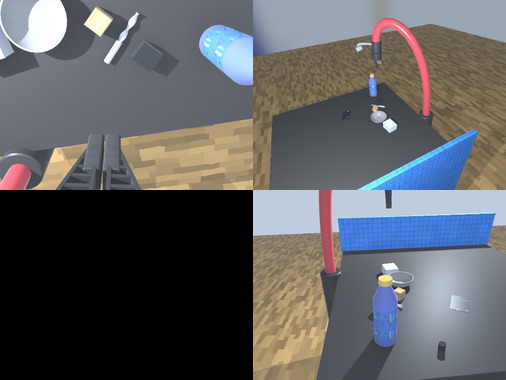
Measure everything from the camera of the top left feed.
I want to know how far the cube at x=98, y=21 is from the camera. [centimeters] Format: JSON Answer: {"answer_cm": 37.8}
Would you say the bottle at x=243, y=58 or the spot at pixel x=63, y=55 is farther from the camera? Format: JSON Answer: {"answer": "spot at pixel x=63, y=55"}
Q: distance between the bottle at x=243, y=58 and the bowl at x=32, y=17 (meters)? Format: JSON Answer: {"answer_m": 0.312}
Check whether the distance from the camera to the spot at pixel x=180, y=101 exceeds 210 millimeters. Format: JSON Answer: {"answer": true}
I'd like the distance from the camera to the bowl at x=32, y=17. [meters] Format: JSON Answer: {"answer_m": 0.399}
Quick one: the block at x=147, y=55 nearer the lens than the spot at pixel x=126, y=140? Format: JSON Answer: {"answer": true}
